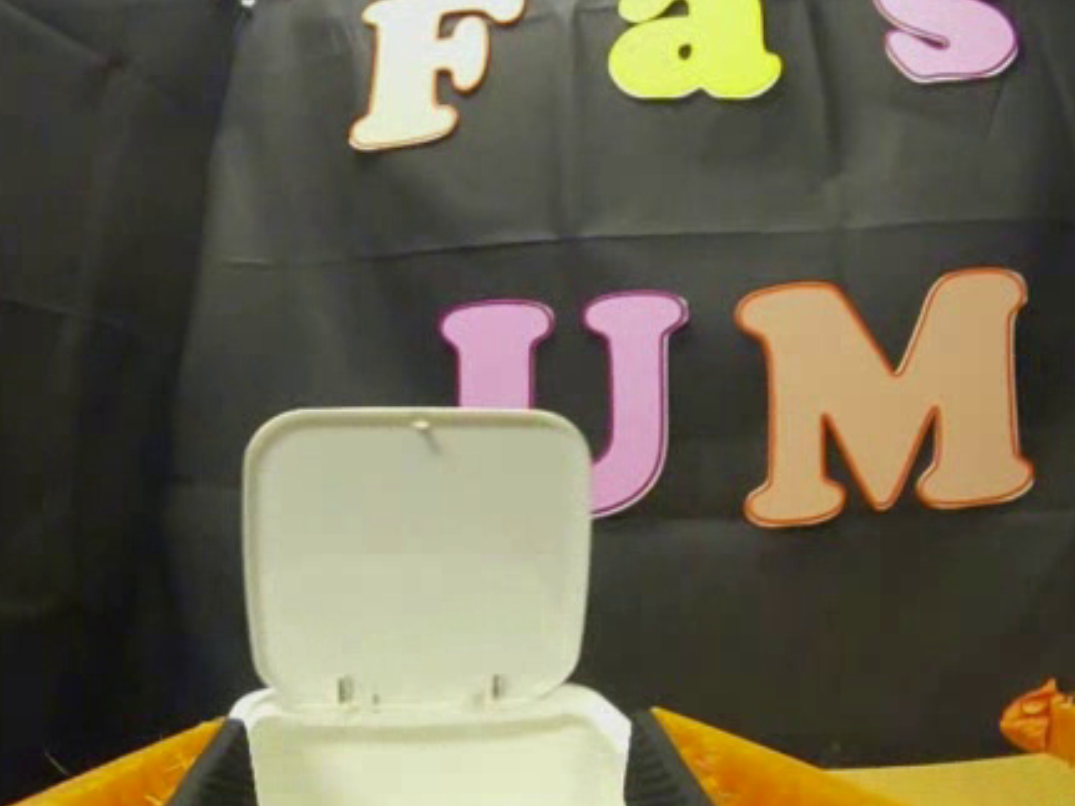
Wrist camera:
Is the breadth of the lid smaller than 0.34 m? Answer yes or no. Answer: yes
Can you tell how far the lid is from the camera? Answer: 0.433 m
